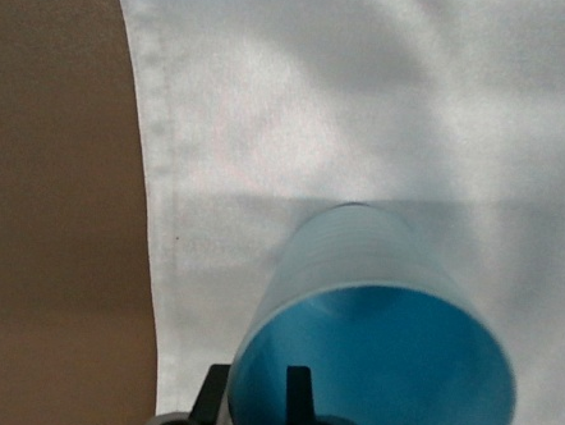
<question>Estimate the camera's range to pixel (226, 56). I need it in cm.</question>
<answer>18.1cm</answer>
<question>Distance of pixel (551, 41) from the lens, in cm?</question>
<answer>17.0cm</answer>
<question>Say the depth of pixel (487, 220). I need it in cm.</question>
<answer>19.5cm</answer>
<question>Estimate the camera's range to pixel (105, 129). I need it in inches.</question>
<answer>7.9in</answer>
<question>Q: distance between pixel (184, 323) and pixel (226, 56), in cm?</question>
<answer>11.8cm</answer>
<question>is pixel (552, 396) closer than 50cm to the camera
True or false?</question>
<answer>true</answer>
